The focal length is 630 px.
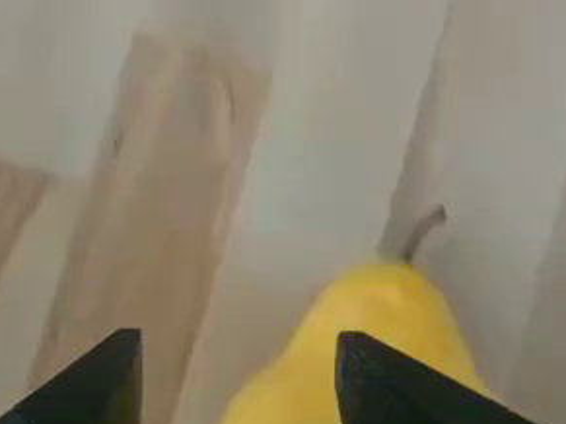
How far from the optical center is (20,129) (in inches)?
8.03

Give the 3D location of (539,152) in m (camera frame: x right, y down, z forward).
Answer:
(0.086, -0.020, 0.233)

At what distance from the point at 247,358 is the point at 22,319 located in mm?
76

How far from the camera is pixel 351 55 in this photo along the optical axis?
22.7cm

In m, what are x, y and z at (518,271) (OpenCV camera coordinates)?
(0.078, 0.021, 0.226)

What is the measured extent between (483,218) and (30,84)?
0.528 feet

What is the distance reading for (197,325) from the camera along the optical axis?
8.11 inches

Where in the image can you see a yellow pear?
(335, 417)

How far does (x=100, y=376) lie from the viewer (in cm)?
8.1

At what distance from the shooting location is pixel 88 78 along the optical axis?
0.210 meters

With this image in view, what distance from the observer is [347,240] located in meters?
0.218

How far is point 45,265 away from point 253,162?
0.256 ft

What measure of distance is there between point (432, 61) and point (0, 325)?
0.566 ft

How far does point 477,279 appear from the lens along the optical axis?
0.224 meters

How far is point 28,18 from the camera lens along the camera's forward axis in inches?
8.23
